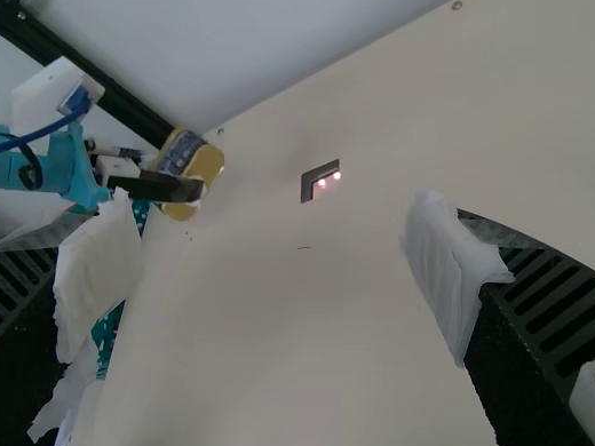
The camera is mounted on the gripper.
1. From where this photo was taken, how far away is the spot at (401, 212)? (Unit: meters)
0.510
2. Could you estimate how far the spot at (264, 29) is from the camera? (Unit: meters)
0.720
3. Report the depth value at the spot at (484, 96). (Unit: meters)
0.512
